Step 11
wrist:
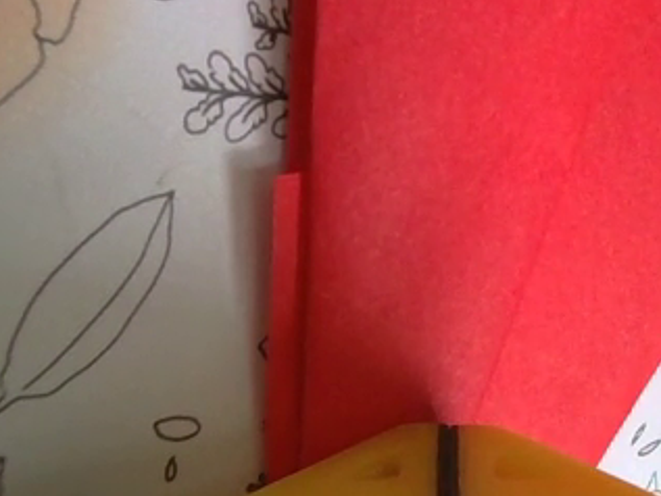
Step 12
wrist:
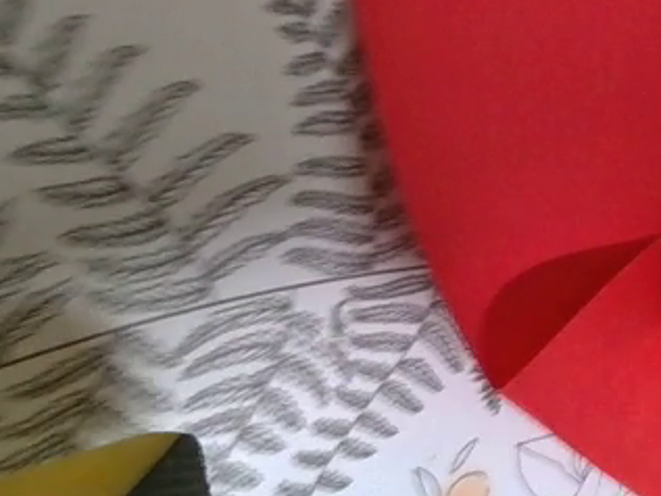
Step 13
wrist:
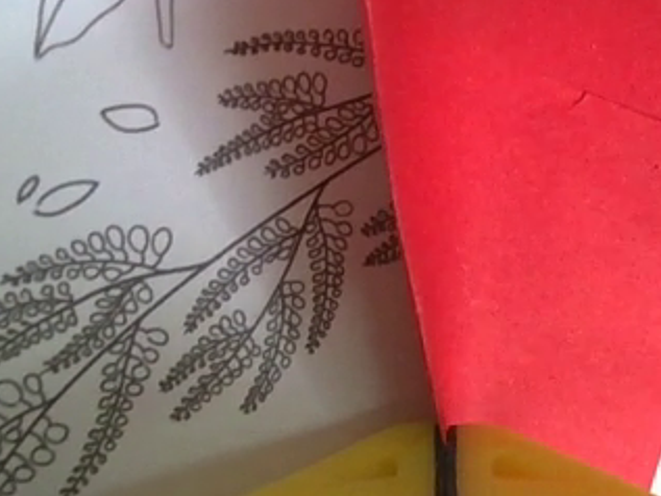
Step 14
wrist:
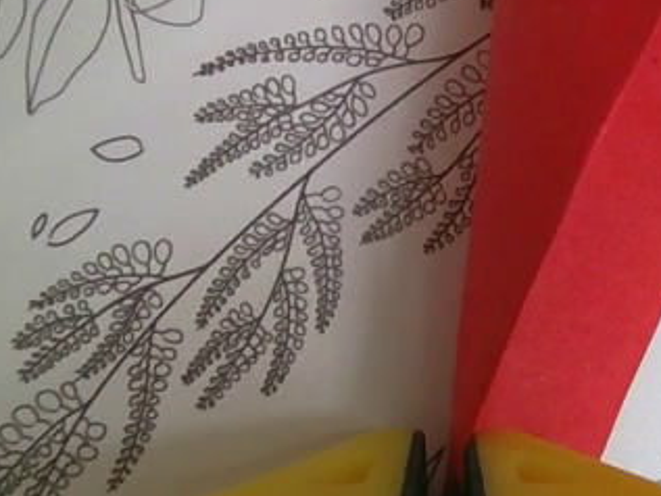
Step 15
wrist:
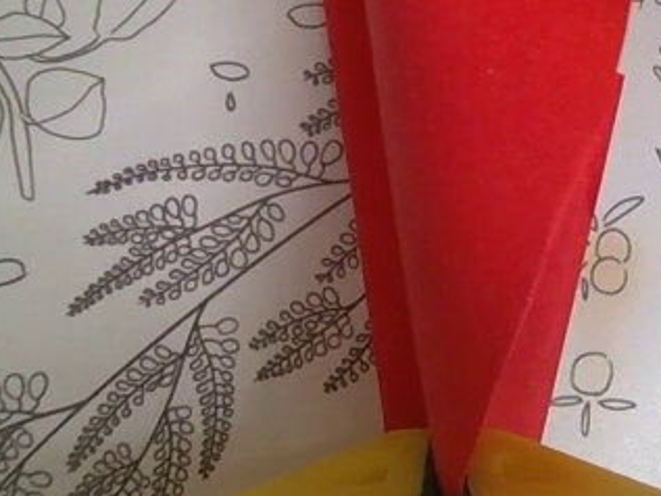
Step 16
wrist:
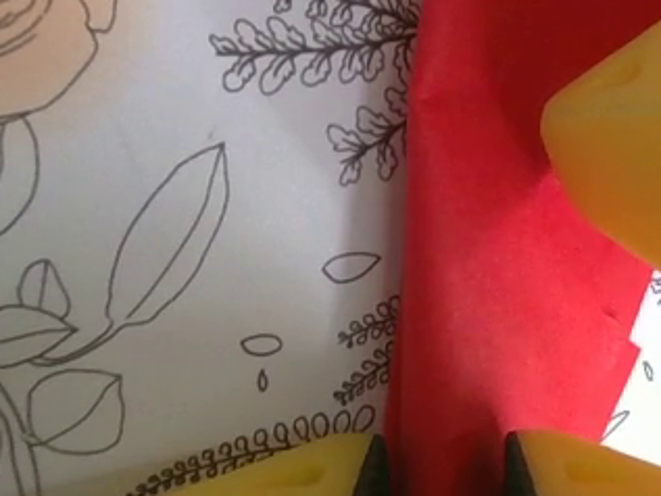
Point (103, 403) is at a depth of 3.4 inches.
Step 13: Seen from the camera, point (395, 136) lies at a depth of 3.8 inches.
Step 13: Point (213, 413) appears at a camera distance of 3.5 inches.
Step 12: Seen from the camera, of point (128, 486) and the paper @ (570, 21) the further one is the paper @ (570, 21).
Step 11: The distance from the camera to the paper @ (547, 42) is 3.5 inches.
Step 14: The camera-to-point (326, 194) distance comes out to 4.0 inches.
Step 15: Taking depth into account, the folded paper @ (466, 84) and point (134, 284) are 1.7 inches apart.
